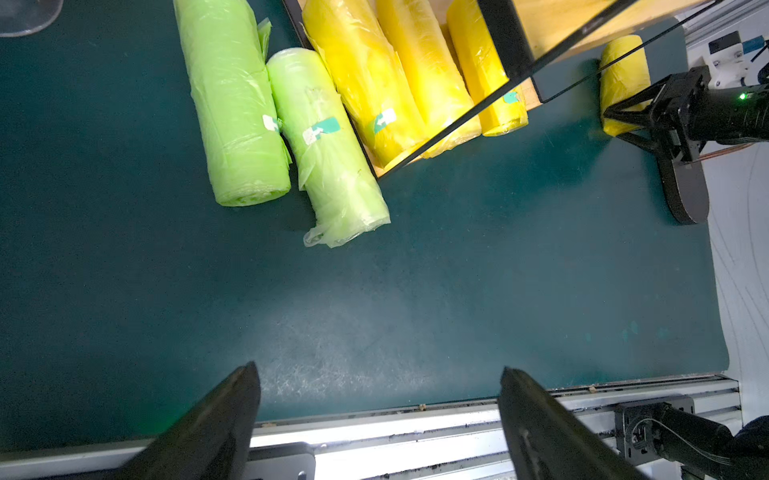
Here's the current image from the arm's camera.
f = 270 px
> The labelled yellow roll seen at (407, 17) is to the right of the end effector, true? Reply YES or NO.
YES.
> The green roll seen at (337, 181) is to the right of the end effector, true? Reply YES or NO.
NO.
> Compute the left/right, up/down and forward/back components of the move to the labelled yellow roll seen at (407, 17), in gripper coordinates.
2.3 cm right, 13.6 cm up and 21.5 cm forward.
